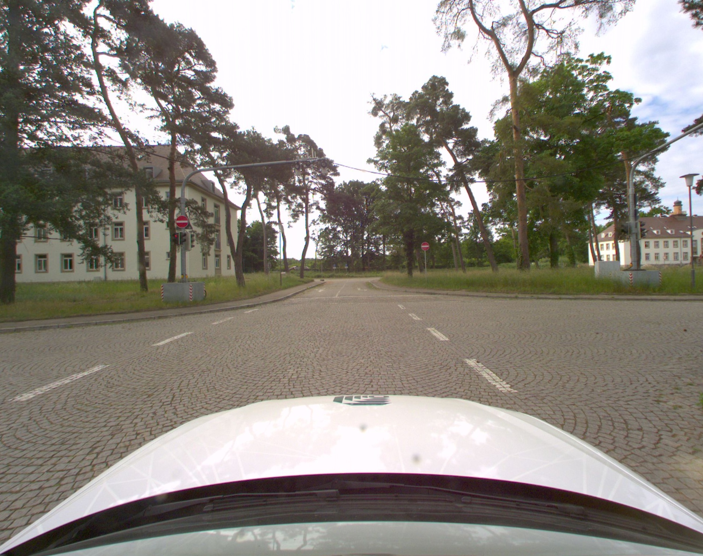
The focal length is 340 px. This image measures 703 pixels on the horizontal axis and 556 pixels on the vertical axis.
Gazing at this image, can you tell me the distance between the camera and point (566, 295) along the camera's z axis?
16806 millimetres

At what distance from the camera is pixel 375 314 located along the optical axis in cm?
1115

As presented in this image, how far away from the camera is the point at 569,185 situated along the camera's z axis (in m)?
27.7

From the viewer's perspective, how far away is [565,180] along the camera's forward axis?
2457cm

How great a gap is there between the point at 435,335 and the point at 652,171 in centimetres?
5560

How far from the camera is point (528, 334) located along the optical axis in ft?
24.3

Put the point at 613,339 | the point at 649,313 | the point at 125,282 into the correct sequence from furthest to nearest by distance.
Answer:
the point at 125,282, the point at 649,313, the point at 613,339

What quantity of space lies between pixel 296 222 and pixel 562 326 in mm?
45268

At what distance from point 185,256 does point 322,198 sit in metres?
18.9

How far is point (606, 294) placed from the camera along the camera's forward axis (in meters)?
16.1

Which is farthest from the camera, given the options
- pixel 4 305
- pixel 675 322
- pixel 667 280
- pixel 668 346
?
pixel 667 280

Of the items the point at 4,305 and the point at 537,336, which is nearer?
the point at 537,336

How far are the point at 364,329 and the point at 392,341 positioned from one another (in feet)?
5.40

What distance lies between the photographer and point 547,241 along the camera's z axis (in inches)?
1201

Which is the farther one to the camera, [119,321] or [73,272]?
[73,272]

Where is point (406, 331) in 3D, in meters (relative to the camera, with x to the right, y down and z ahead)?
(1.30, 1.24, 8.04)

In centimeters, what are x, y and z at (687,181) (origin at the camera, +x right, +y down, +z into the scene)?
(1533, -437, 1518)

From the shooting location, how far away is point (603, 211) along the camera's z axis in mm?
59861

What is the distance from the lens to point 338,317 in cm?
1068

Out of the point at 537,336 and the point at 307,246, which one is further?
the point at 307,246

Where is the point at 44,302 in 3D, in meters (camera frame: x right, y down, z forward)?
(-13.47, 1.03, 15.24)

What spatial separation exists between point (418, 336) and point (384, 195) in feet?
79.4

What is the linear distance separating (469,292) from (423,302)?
5864 millimetres
